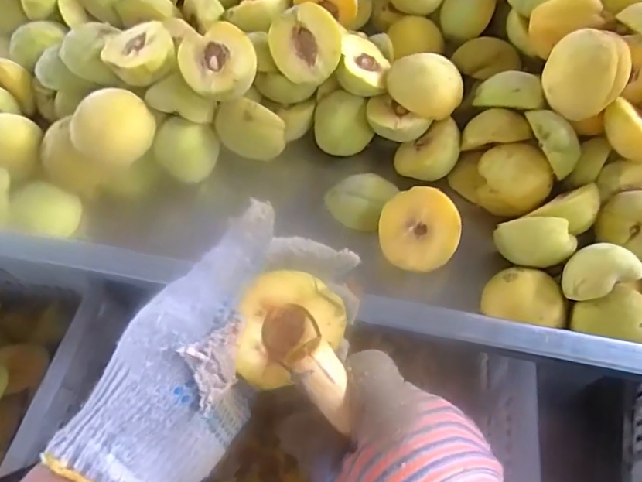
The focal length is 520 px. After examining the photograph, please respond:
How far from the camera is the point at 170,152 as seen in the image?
456 mm

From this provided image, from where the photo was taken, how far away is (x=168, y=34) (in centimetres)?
44.9

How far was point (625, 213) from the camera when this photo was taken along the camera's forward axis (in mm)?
377

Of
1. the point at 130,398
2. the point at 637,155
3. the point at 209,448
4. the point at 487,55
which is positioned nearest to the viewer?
the point at 130,398

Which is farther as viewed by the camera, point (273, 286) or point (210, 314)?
point (273, 286)

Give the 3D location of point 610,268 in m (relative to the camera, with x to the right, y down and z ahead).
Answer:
(0.202, 0.019, 0.346)

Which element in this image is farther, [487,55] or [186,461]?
[487,55]

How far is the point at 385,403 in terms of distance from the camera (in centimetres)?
23.4

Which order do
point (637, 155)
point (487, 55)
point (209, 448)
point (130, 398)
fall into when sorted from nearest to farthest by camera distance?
1. point (130, 398)
2. point (209, 448)
3. point (637, 155)
4. point (487, 55)

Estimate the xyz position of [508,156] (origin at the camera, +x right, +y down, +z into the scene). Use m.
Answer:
(0.153, -0.069, 0.411)

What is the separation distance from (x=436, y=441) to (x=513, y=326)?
0.14m

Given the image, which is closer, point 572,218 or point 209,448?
point 209,448

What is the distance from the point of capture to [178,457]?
22.9cm

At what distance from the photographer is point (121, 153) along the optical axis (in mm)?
439

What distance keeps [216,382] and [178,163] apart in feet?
0.93

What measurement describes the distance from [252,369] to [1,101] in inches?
14.95

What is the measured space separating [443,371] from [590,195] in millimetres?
387

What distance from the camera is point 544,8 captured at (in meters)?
0.42

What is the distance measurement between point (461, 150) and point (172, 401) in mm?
327

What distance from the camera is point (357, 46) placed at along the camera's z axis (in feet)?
1.50

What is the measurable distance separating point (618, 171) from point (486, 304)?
15.3 centimetres

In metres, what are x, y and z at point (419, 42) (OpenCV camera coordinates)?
(0.096, -0.192, 0.496)

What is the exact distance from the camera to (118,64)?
437 millimetres
